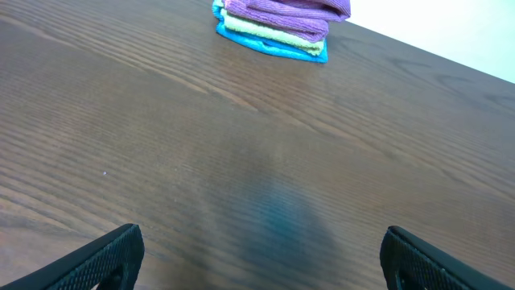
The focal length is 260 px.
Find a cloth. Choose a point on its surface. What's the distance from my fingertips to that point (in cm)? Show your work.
Where the fingertips would meet: pixel (256, 237), depth ≈ 9.5 cm
Cloth: pixel (238, 24), depth ≈ 36.0 cm
Ahead = object depth - fingertip depth = 36.0 - 9.5 = 26.5 cm
Right of the fingertips ≈ -2.8 cm
Down from the fingertips ≈ -20.0 cm
Total distance = √(ahead² + right² + down²) = √(26.5² + (-2.8)² + (-20.0)²) = 33.3 cm
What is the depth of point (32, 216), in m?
0.183
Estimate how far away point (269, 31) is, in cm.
36.4
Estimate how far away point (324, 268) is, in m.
0.211
